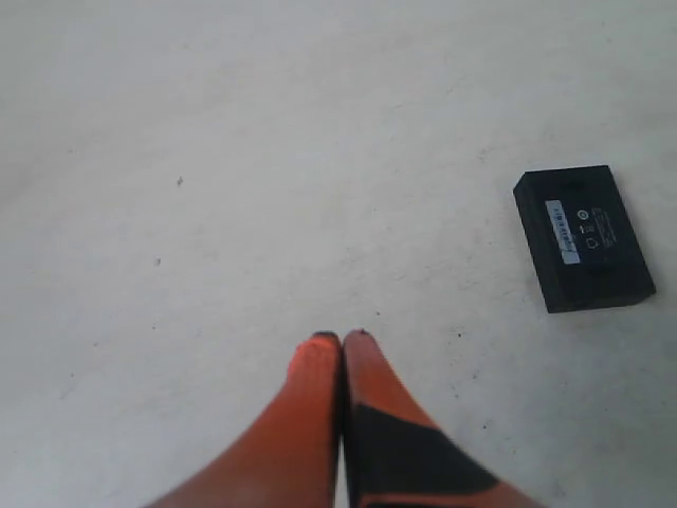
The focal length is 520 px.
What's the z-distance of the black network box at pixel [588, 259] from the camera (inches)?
In camera coordinates, the black network box at pixel [588, 259] has a depth of 11.5in.
